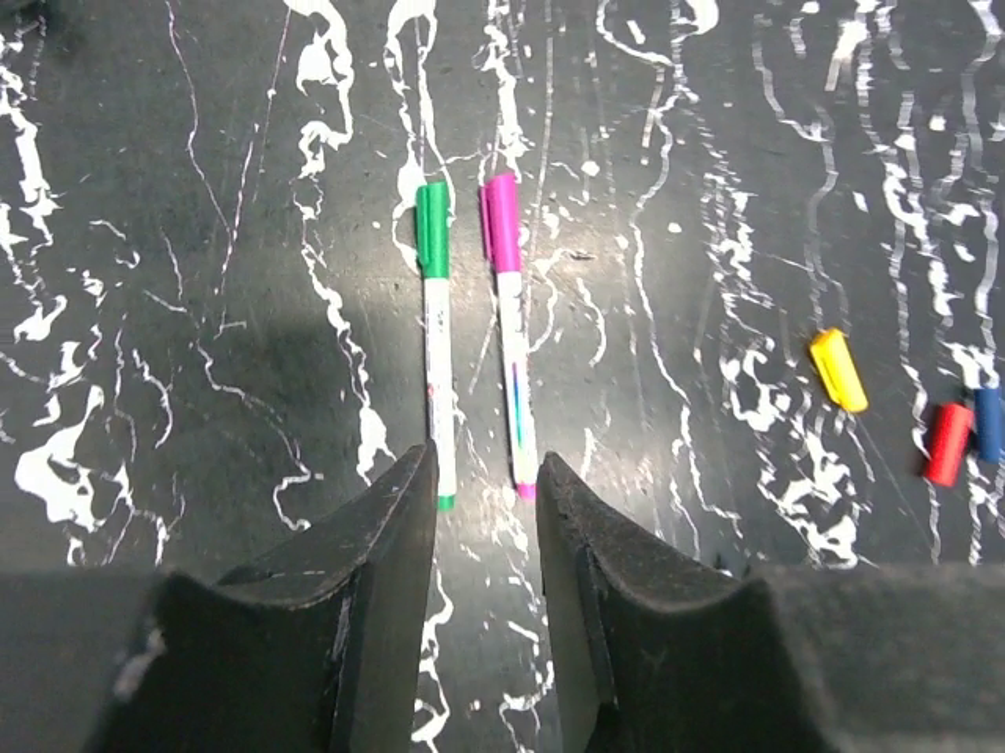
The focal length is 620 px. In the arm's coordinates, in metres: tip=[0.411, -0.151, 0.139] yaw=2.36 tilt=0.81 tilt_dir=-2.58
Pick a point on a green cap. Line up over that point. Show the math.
Green cap: at (431, 200)
Going straight down, the gripper lands at: (426, 401)
Offset right in the picture ≈ 0.002 m
Offset up in the picture ≈ 0.085 m
Picture right, in the arm's axes = (cos(yaw), sin(yaw)) = (cos(2.36), sin(2.36)) = (-0.710, 0.704)
Picture up, in the arm's axes = (-sin(yaw), cos(yaw)) = (-0.704, -0.710)
Move = offset right × picture right + offset up × picture up = 0.002 × (-0.710, 0.704) + 0.085 × (-0.704, -0.710) = (-0.061, -0.059) m
Goal = tip + move = (0.411, -0.151) + (-0.061, -0.059) = (0.350, -0.210) m
Distance to move = √((-0.061)² + (-0.059)²) = 0.085 m
Lined up to begin with (within 0.02 m)? 0.085 ≥ 0.02, so no
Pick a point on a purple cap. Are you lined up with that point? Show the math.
Purple cap: at (500, 220)
Going straight down, the gripper lands at: (426, 401)
Offset right in the picture ≈ 0.031 m
Offset up in the picture ≈ 0.078 m
Picture right, in the arm's axes = (cos(yaw), sin(yaw)) = (cos(2.36), sin(2.36)) = (-0.710, 0.704)
Picture up, in the arm's axes = (-sin(yaw), cos(yaw)) = (-0.704, -0.710)
Move = offset right × picture right + offset up × picture up = 0.031 × (-0.710, 0.704) + 0.078 × (-0.704, -0.710) = (-0.077, -0.034) m
Goal = tip + move = (0.411, -0.151) + (-0.077, -0.034) = (0.334, -0.185) m
Distance to move = √((-0.077)² + (-0.034)²) = 0.084 m
Lined up (within 0.02 m)? 0.084 ≥ 0.02, so no
